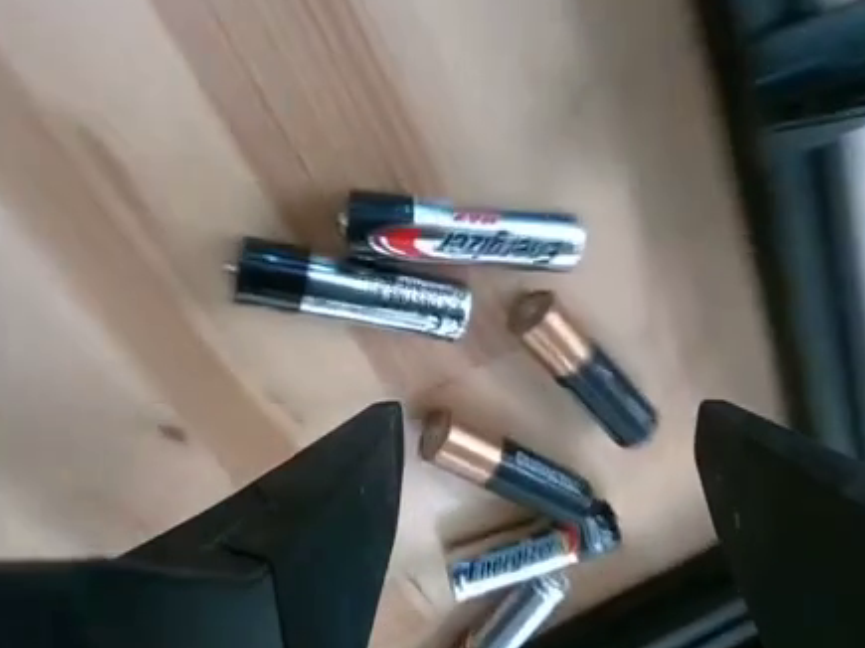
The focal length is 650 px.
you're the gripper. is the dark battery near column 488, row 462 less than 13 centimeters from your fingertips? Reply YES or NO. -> YES
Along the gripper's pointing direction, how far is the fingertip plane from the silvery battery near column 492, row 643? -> about 4.6 centimeters
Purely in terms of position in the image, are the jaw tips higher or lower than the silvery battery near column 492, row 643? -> higher
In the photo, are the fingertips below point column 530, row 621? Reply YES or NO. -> NO
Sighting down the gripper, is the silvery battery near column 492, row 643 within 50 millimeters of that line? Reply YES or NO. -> NO
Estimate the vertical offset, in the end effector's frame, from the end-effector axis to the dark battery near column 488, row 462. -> down: 3.3 centimeters
